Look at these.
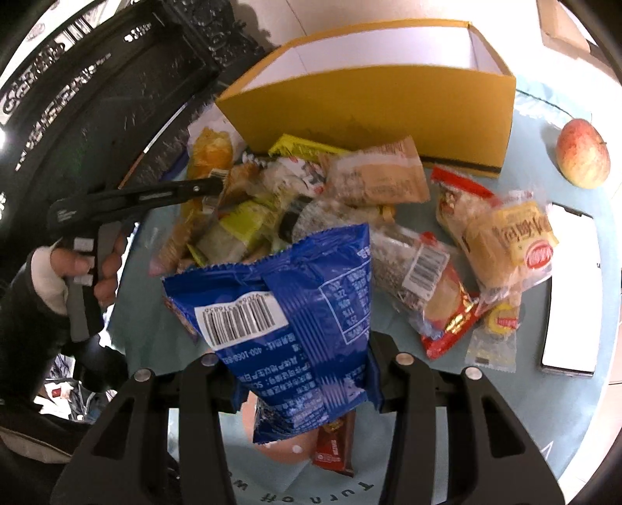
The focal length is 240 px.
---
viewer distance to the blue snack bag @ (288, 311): 2.8 inches
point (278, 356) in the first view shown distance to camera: 2.7 inches
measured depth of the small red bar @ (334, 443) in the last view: 5.5 inches
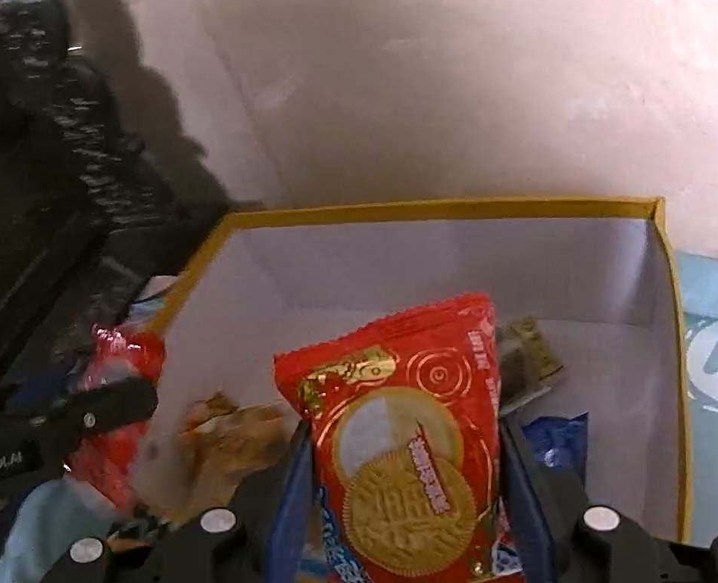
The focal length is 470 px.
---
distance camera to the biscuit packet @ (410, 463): 4.0 inches
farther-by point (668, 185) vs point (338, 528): 6.8 inches
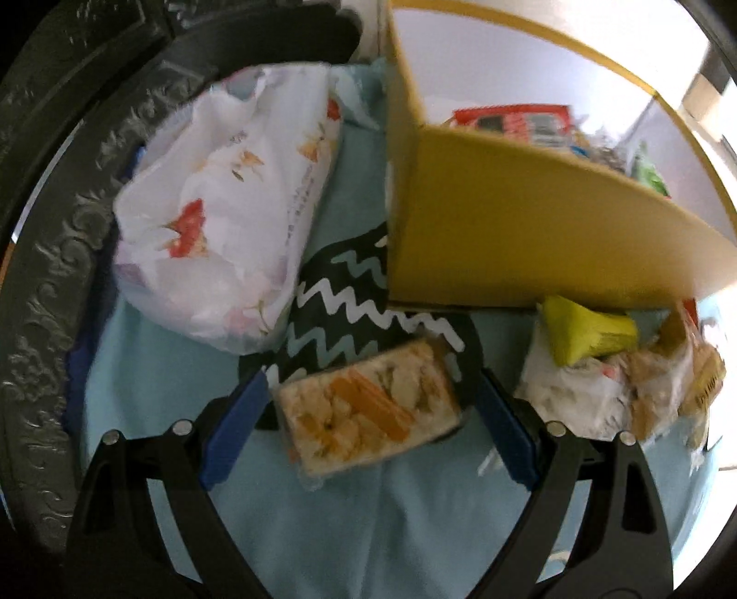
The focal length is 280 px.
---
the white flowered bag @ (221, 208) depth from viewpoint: 4.7 inches
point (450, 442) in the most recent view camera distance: 5.3 inches
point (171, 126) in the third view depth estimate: 3.8 inches
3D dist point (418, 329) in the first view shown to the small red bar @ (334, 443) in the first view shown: 4.2 inches
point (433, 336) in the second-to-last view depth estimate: 4.6 inches
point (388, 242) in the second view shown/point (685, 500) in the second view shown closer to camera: Point (685, 500) in the second view shown
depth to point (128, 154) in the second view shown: 15.0 inches
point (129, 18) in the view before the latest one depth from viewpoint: 14.0 inches
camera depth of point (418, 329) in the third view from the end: 5.9 inches
